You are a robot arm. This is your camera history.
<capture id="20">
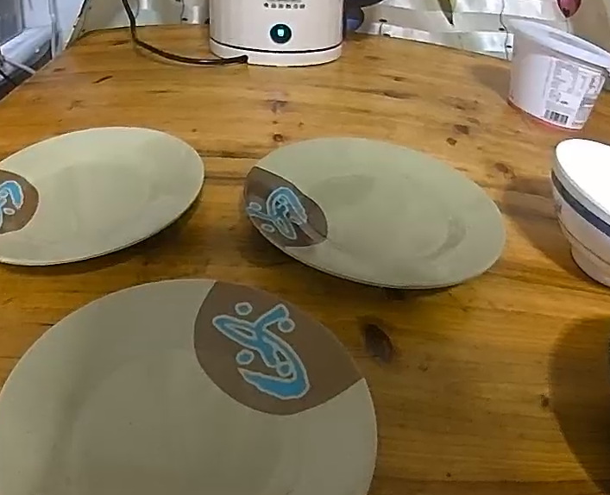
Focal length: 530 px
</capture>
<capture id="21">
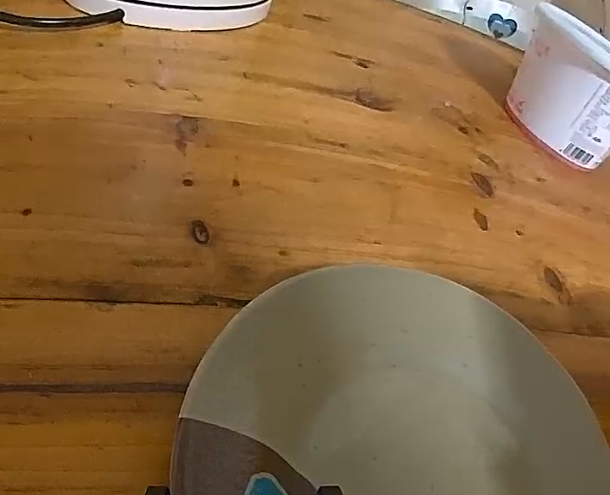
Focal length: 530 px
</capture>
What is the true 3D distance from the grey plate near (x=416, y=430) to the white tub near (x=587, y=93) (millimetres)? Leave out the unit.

278

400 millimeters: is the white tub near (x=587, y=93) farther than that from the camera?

No

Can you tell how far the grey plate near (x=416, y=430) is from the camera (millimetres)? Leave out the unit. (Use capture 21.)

153

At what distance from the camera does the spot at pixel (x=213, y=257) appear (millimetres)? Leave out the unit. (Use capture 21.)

181

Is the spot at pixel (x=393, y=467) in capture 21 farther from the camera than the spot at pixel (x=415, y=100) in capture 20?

No

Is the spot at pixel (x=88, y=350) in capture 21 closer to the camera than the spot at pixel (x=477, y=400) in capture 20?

Yes

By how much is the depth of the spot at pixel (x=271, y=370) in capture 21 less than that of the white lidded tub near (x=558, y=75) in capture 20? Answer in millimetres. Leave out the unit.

317

